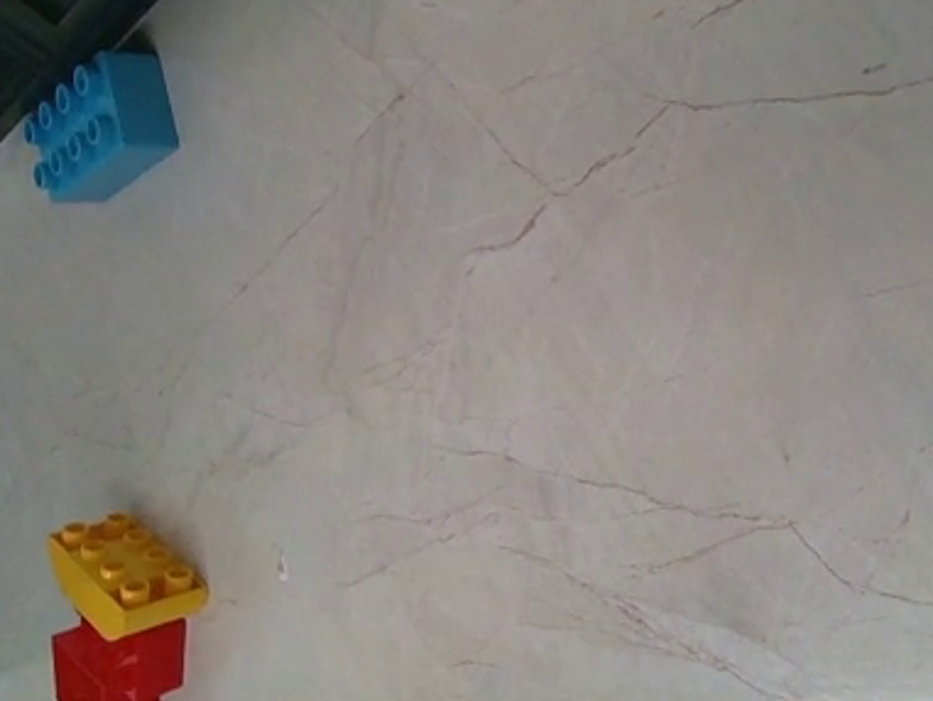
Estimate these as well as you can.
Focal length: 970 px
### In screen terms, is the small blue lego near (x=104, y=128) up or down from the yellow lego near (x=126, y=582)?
up

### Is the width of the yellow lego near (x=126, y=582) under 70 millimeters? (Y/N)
Y

